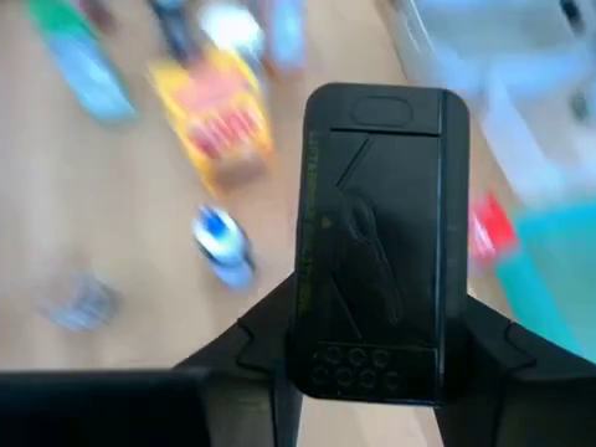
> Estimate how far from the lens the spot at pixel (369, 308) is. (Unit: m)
0.068
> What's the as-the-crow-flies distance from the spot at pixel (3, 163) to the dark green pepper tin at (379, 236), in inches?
18.5
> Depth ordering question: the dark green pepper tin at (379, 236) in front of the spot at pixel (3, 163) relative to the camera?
Yes.
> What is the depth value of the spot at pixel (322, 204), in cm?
7.3
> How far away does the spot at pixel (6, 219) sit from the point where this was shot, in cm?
39.6
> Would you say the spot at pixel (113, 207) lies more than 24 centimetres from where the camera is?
Yes.
